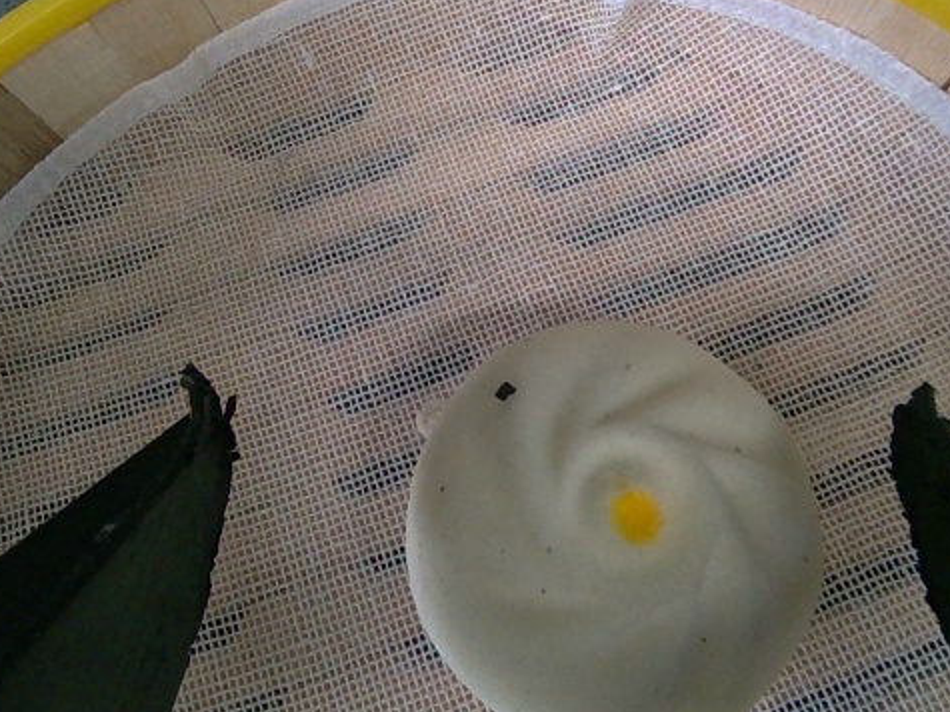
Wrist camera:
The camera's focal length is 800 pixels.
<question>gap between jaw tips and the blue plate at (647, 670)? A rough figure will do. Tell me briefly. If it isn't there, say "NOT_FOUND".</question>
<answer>NOT_FOUND</answer>
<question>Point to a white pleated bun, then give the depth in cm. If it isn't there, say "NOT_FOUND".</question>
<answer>(615, 553), 9 cm</answer>
